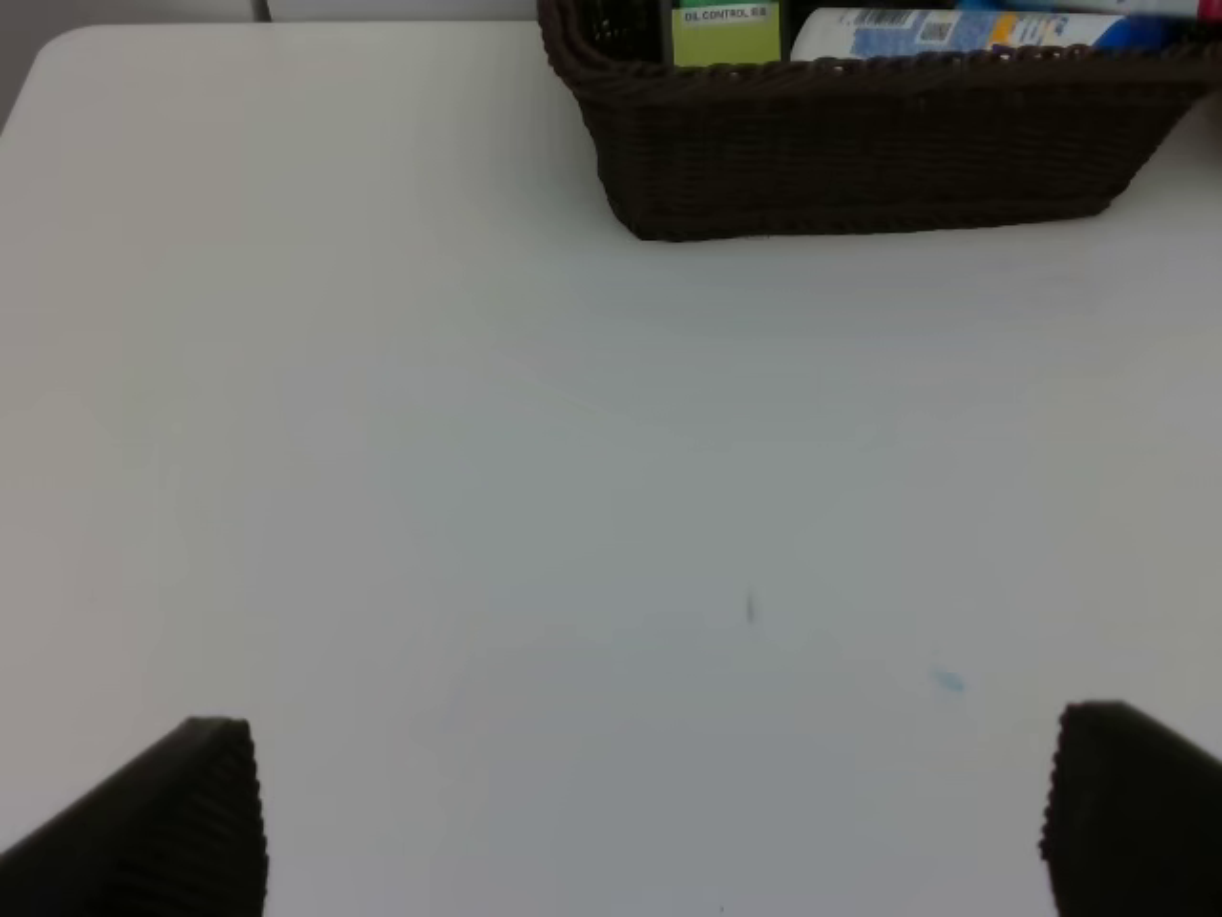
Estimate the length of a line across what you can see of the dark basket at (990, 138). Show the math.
True size: about 26.7 cm
Edges: (585, 120), (1177, 120)
Size in pixels = 1177 - 585 = 592 px
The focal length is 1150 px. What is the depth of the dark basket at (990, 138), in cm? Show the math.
Distance = focal length * true size / size in pixels = 1150 * 26.7 / 592 = 51.9 cm
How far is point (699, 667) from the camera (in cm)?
43.9
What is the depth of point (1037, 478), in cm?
49.6
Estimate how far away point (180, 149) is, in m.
0.615
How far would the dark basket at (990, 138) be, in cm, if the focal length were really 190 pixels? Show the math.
Distance = focal length * true size / size in pixels = 190 * 26.7 / 592 = 8.6 cm
